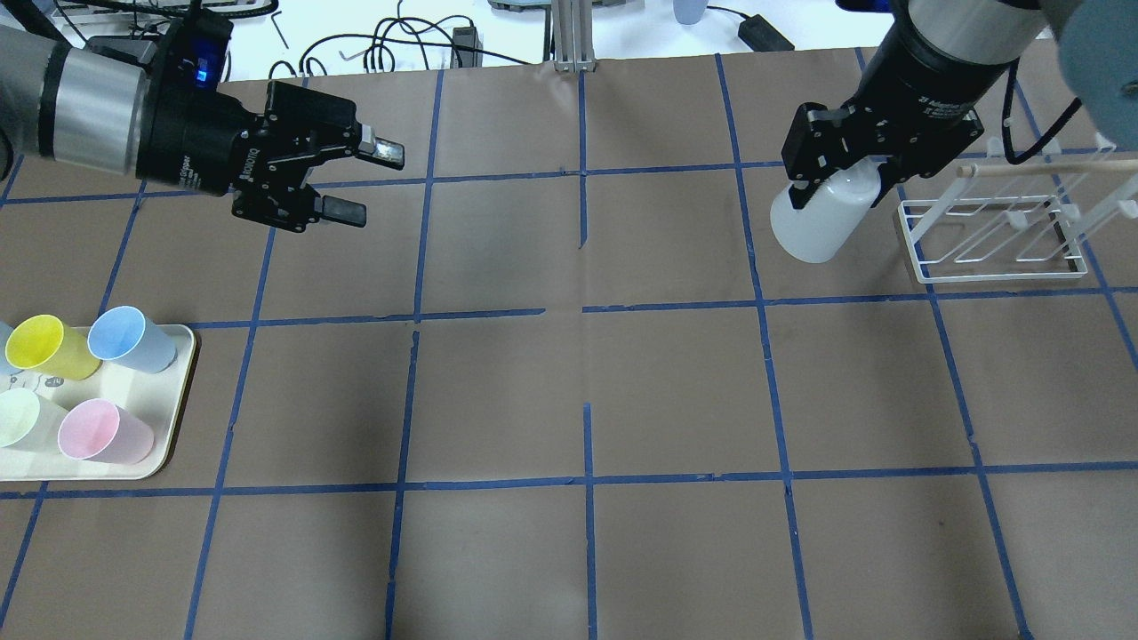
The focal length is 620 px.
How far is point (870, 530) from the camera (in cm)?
74.5
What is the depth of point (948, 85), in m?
0.384
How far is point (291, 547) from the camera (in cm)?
77.1
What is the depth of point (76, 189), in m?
1.035
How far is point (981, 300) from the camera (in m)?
0.858
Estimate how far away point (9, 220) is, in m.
1.004
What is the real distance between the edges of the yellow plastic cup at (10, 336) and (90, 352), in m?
0.117
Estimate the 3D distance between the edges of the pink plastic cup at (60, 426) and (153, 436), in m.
0.100
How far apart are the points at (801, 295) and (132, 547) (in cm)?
93.4
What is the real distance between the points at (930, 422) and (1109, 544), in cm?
22.3
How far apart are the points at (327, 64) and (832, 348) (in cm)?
106.0
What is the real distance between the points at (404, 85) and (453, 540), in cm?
76.6
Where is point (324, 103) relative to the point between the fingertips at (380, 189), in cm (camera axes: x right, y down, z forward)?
-1.4, -4.4, -8.5
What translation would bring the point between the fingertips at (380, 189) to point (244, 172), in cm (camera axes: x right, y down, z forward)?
-8.7, -0.2, -5.7
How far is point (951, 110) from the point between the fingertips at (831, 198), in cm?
15.0
